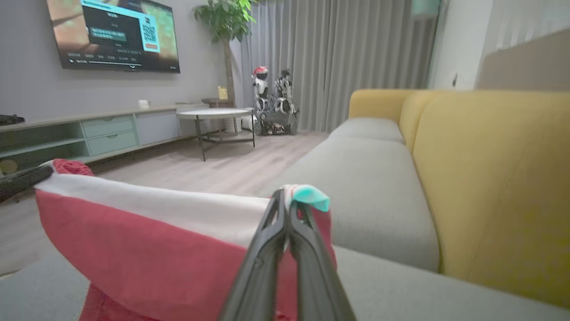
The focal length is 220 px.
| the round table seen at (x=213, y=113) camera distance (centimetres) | 215 |
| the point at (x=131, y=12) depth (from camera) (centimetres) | 209 |
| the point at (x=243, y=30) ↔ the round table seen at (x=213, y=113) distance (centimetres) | 175 |
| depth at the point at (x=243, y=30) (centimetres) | 308 |
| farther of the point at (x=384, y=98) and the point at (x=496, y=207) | point at (x=384, y=98) |
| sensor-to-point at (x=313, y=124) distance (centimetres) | 384 |
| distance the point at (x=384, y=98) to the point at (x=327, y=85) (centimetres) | 127 |
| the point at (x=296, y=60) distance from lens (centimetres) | 361 |
